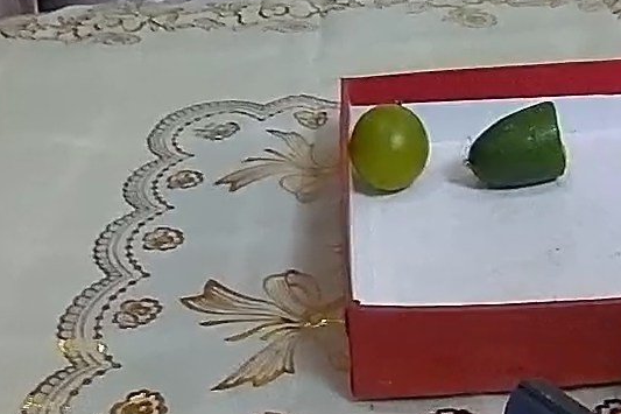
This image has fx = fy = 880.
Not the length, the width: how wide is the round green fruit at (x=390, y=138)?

3.3 cm

